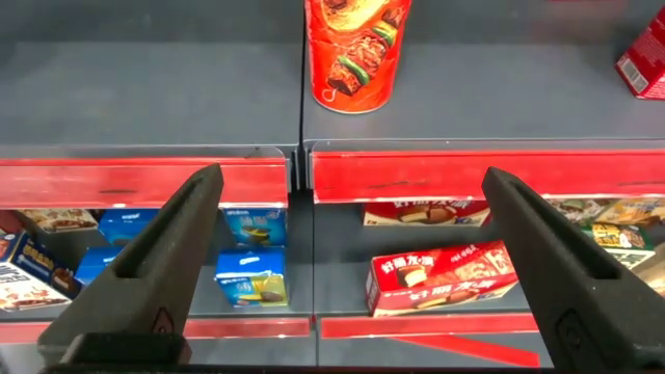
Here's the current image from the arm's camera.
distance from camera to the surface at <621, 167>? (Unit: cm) 25.4 cm
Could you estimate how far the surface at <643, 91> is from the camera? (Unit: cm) 27.3 cm
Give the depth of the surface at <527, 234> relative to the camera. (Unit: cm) 9.8 cm
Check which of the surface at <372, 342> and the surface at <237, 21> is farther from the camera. the surface at <372, 342>
